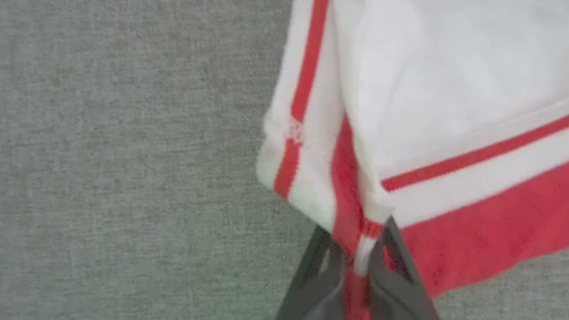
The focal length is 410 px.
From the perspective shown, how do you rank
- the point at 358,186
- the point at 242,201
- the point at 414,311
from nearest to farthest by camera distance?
the point at 414,311 → the point at 358,186 → the point at 242,201

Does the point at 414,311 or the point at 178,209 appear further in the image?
the point at 178,209

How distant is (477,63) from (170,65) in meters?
0.09

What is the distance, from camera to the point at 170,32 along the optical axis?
5.15 inches

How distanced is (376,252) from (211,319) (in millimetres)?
60

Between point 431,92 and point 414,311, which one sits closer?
point 414,311

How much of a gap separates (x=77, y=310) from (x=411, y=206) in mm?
105

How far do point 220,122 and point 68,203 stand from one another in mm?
53

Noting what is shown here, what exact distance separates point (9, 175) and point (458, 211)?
136mm

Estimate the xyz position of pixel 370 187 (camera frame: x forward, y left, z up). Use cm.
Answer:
(9.7, -2.1, -0.7)

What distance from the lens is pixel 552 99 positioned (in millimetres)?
104

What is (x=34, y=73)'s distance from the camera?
139mm

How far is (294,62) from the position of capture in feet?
0.38

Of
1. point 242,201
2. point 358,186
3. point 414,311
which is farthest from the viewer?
point 242,201

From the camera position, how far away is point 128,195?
12.9 centimetres

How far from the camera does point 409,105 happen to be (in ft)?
0.36

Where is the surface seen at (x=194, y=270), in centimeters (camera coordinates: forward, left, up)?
(12.3, 2.6, -3.3)

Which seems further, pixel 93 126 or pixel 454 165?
pixel 93 126

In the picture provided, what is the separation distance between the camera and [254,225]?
120mm

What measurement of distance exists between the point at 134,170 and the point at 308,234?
5.6 cm

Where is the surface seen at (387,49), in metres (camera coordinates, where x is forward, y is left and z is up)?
(0.109, -0.028, 0.030)

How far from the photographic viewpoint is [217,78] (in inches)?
4.97

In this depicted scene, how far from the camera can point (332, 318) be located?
73mm
